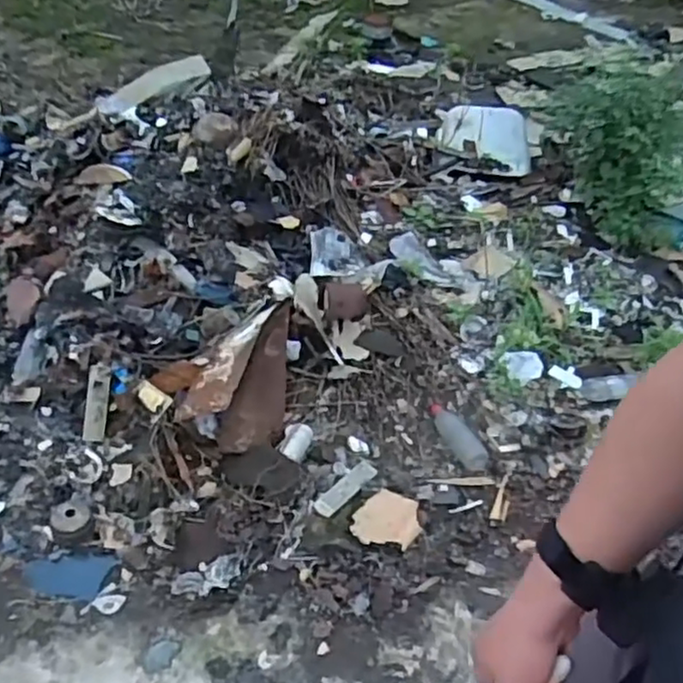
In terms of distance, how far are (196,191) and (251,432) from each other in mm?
925

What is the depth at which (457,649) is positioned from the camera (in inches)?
57.48

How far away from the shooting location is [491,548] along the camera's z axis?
64.02 inches

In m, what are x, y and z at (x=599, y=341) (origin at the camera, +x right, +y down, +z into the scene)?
(0.827, 0.001, 2.156)

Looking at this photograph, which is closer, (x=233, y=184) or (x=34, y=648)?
(x=34, y=648)

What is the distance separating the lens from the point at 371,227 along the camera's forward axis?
251.7cm

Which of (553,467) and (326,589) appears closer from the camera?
(326,589)

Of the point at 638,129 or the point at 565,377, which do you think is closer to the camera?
the point at 565,377

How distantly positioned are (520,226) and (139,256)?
1455 mm

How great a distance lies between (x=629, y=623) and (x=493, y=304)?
1.822 metres

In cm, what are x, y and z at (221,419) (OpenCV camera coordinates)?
(-31.9, 20.7, 179.3)

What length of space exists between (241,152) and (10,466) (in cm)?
130.0

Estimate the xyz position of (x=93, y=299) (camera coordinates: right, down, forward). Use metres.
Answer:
(-0.729, -0.125, 1.973)

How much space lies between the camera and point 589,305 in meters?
2.294

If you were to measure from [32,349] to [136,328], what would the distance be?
1.039 ft

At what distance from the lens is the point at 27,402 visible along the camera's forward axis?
1.855 meters

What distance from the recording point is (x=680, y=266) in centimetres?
254.2

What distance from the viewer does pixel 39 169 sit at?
2.530 m

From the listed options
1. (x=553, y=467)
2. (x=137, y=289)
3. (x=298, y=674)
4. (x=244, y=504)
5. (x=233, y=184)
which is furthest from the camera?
(x=233, y=184)

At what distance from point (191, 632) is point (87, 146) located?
6.000 ft

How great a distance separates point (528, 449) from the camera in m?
1.850

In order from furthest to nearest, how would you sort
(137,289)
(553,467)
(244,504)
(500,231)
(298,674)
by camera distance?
(500,231) → (137,289) → (553,467) → (244,504) → (298,674)

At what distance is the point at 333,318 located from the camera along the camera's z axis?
2.039 meters
